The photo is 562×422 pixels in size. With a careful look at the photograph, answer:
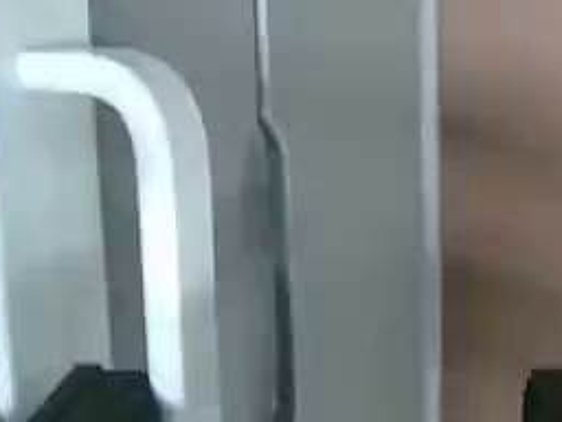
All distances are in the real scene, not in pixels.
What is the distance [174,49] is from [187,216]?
6.7cm

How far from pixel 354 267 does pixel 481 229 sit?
0.335 ft

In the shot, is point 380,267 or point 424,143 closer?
point 380,267

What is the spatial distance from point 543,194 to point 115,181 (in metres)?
0.25

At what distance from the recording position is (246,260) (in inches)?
9.71

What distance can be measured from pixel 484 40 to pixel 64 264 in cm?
26.1

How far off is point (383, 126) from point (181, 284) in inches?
7.88

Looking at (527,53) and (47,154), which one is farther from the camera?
(527,53)

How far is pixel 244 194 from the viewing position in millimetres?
242

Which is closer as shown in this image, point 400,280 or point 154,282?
point 154,282

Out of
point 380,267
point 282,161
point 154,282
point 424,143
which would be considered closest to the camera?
point 154,282

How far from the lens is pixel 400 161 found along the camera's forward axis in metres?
0.36

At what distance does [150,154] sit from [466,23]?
0.864 feet

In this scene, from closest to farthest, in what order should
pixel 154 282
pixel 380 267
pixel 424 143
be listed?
pixel 154 282 < pixel 380 267 < pixel 424 143

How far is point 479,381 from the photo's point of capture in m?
0.42

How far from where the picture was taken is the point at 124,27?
18.7 centimetres

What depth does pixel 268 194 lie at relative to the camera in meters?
0.26

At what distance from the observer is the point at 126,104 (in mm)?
146

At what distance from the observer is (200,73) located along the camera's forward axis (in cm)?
21.5

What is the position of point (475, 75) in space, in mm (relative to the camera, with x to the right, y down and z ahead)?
(89, -62, 380)

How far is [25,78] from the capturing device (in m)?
0.15

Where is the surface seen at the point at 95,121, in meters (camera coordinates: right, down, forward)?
(-0.036, -0.018, 0.170)

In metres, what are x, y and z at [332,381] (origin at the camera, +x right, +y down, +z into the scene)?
(0.019, 0.060, 0.310)
